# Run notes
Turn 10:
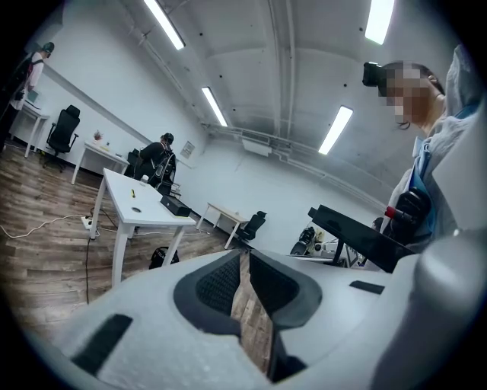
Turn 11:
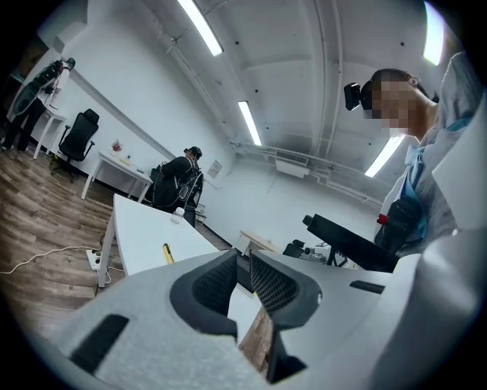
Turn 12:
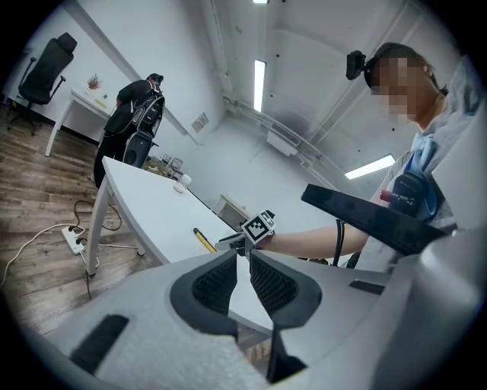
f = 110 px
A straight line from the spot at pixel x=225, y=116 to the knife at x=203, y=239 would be 4.58 m long.
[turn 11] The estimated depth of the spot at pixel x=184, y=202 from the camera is 1.22 m.
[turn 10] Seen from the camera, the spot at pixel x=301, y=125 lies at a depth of 2.58 m.
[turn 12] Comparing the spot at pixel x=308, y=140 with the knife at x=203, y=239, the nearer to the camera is the knife at x=203, y=239.
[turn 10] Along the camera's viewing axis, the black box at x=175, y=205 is 0.80 m out.
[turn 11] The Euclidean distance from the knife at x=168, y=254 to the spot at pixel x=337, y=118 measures 3.17 m.
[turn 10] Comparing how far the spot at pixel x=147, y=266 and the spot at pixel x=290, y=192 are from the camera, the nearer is the spot at pixel x=147, y=266.
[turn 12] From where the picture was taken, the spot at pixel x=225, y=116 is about 3.78 m away.
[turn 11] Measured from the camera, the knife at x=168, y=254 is 0.38 m away.
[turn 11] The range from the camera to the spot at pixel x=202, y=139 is 3.12 m.
